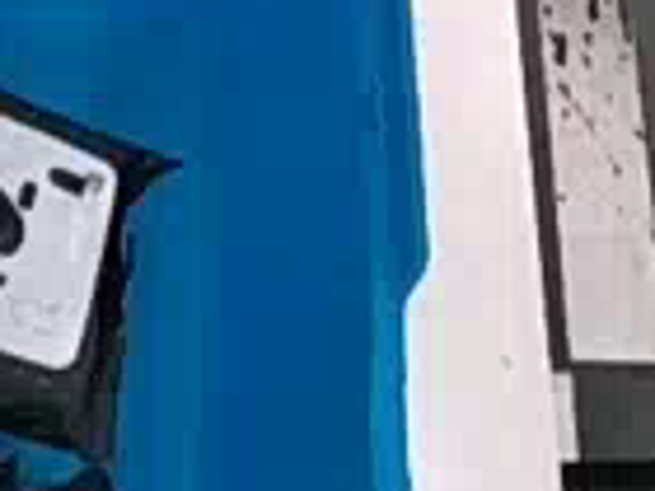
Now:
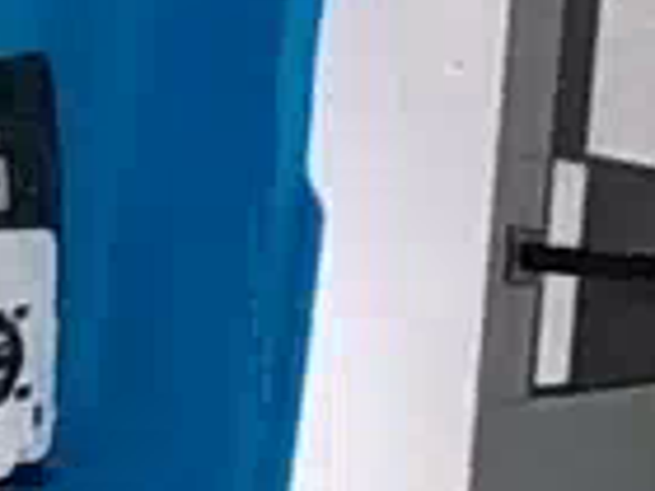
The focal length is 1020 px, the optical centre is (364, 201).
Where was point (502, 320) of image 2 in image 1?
out of view
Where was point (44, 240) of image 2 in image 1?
out of view
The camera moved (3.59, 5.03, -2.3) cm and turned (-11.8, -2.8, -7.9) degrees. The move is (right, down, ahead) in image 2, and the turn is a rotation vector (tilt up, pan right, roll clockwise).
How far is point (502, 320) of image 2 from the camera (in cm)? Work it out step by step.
In image 1: out of view, so can't triangulate
Estimated depth ≈ 172.1 cm
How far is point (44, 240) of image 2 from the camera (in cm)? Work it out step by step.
In image 1: out of view, so can't triangulate
Estimated depth ≈ 28.4 cm
